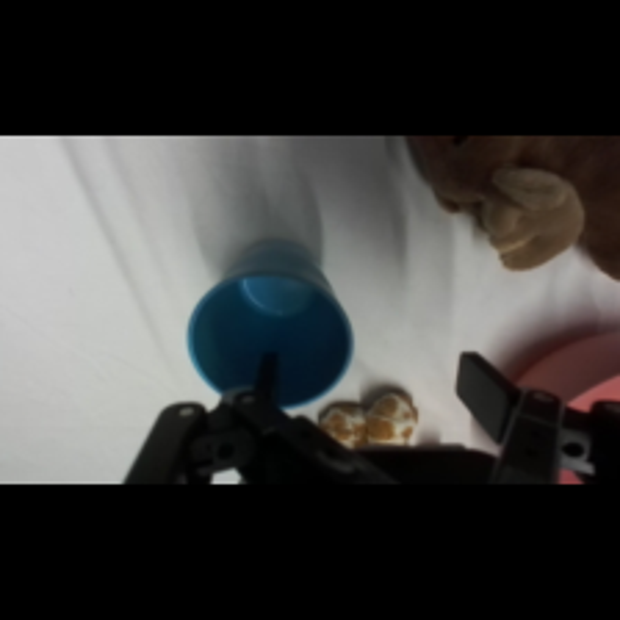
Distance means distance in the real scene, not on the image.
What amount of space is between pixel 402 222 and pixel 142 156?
6.28 inches

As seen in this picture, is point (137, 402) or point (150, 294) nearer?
point (150, 294)

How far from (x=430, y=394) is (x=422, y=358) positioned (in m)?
0.038

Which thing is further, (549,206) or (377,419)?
(377,419)

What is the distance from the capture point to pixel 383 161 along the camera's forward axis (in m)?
0.195

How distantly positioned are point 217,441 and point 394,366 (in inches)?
7.53

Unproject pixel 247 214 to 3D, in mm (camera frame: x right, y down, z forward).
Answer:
(-40, -62, 208)

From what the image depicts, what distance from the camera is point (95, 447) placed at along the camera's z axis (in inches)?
12.01

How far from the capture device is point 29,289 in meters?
0.232

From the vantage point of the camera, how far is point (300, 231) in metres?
0.213

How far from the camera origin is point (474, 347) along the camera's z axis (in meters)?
0.255

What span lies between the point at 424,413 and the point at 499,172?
204 mm

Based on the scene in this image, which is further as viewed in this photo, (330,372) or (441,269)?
(441,269)

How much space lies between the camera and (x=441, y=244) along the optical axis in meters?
0.218

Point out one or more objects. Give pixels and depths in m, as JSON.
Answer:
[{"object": "pink bowl", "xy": [599, 372], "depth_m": 0.204}, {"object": "blue cup", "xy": [269, 333], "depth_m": 0.228}]

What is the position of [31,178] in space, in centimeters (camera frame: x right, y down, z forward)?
(-16.6, -8.1, 19.9)

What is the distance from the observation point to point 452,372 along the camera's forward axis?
0.265 metres

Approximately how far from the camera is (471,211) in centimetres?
19.0
